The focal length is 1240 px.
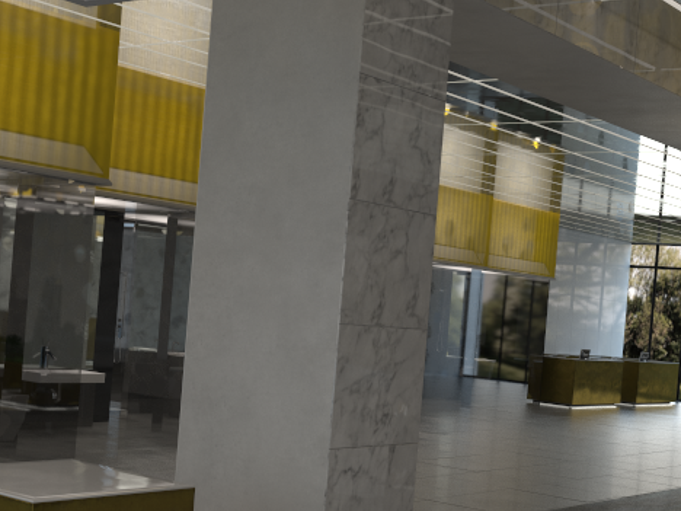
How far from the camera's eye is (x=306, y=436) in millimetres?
10046

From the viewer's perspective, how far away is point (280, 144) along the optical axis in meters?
10.4

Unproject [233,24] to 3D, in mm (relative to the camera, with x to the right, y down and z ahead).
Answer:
(-933, -2000, 10816)

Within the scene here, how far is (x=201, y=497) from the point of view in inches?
418

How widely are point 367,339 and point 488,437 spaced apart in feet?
56.0

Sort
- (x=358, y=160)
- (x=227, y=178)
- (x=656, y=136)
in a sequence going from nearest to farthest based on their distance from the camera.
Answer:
(x=358, y=160) → (x=227, y=178) → (x=656, y=136)

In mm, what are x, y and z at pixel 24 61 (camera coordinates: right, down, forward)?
(-3885, -2385, 15035)

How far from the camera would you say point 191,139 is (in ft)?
65.6

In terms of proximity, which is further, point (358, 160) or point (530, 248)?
point (530, 248)

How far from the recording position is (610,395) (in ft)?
136

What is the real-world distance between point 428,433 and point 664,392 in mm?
21137

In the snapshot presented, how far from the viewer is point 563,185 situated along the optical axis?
31297 millimetres

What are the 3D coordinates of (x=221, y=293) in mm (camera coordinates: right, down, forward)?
(-1032, 326, 10664)

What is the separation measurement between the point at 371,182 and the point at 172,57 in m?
8.49

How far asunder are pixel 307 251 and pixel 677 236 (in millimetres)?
36874

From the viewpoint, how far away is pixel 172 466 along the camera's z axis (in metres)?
17.7

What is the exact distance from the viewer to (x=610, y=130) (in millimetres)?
22139

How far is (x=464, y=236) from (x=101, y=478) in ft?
85.1

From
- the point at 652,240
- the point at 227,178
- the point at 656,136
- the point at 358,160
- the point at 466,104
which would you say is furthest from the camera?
the point at 652,240

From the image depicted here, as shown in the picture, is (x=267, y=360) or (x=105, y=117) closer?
(x=267, y=360)

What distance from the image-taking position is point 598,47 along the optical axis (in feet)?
45.0

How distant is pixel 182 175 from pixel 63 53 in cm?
457

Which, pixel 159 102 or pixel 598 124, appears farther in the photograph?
pixel 598 124
